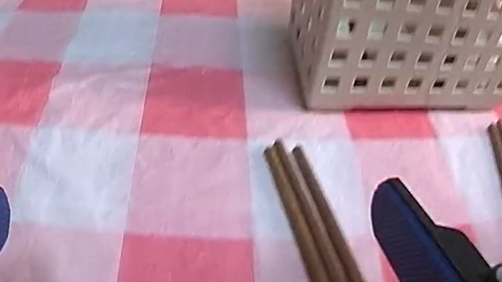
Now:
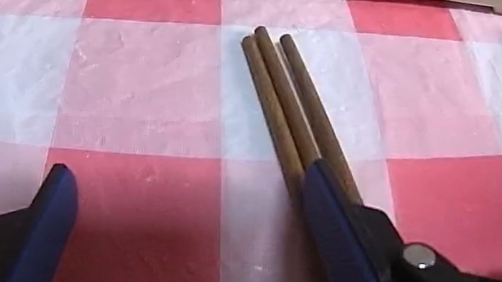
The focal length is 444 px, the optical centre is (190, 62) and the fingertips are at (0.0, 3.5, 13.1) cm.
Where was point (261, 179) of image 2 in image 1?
[282, 251]
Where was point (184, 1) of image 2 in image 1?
[218, 121]
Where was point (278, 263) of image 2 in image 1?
out of view
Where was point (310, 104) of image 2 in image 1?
[317, 198]
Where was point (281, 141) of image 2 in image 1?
[296, 224]
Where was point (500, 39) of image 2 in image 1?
[470, 133]
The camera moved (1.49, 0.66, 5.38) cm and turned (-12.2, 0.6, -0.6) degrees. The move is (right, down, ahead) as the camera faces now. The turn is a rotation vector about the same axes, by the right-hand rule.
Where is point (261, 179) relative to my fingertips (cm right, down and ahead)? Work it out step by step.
In image 1: (282, 251)
Lens distortion: too large to triangulate
Depth by eye ≈ 13.4 cm
Right of the camera = (x − centre x) × depth ÷ focal length = (261 − 190) × 13.4 ÷ 444 = 2.1 cm
Down from the camera = (y − centre y) × depth ÷ focal length = (179 − 62) × 13.4 ÷ 444 = 3.5 cm
Offset = (right, down, depth) − fingertips = (2.1, 3.5, 13.4) − (0.0, 3.5, 13.1) = (2.1, 0.0, 0.3) cm
Would closing now pinch that exact spot? maybe
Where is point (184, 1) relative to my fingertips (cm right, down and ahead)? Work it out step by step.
In image 1: (218, 121)
Lens distortion: small
With the camera's turn undone = (218, 121) rotated by (12.2, -0.6, 0.6) degrees = (213, 26)
Parallax in x = 213 − 184 = 29 px
Pixels from centre = 213 − 190 = 23 px
Depth = (focal length × move right − pixels from centre × move ahead) ÷ parallax = (444 × 1.49 − 23 × 5.38) ÷ 29 = (661.56 − 123.74) ÷ 29 = 537.82 ÷ 29 = 18.5 cm
Right of the camera = (x − centre x) × depth ÷ focal length = (184 − 190) × 18.5 ÷ 444 = -0.2 cm
Down from the camera = (y − centre y) × depth ÷ focal length = (1 − 62) × 18.5 ÷ 444 = -2.5 cm
Offset = (right, down, depth) − fingertips = (-0.2, -2.5, 18.5) − (0.0, 3.5, 13.1) = (-0.2, -6.0, 5.4) cm
Would closing now pinch that exact spot? no
